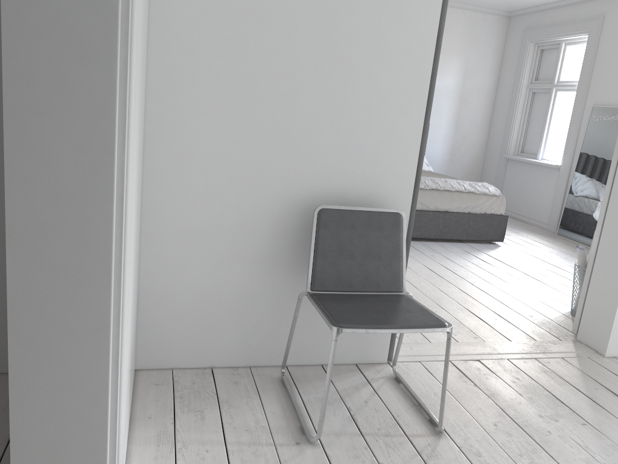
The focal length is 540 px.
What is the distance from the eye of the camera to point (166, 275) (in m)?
2.27

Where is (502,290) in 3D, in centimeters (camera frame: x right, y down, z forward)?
(147, 46, 406)

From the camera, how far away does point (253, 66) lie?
2153 mm

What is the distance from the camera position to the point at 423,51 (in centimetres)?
232

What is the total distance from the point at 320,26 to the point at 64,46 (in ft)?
4.35

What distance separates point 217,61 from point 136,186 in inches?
28.9

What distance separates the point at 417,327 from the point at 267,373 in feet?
2.67

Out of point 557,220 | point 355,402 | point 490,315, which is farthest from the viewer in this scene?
point 557,220

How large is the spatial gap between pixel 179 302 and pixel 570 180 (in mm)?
5616

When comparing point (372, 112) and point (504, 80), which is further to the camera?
point (504, 80)

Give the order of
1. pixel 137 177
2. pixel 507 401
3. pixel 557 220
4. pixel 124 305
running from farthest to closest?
pixel 557 220 → pixel 507 401 → pixel 137 177 → pixel 124 305

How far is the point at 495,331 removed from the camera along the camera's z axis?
10.6 ft

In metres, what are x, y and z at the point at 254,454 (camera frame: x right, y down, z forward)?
(-0.19, 0.78, 1.86)

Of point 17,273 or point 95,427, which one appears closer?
point 17,273

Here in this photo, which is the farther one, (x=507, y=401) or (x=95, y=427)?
(x=507, y=401)

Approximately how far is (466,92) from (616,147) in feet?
16.6

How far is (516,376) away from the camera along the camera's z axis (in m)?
2.67

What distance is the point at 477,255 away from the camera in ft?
16.6

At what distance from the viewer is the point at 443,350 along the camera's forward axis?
286 cm

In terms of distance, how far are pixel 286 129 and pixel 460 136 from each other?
626 centimetres

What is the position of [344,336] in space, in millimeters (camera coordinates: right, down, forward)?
(172, 508, 2566)

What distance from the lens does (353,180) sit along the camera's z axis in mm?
2384

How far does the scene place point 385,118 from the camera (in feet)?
7.70
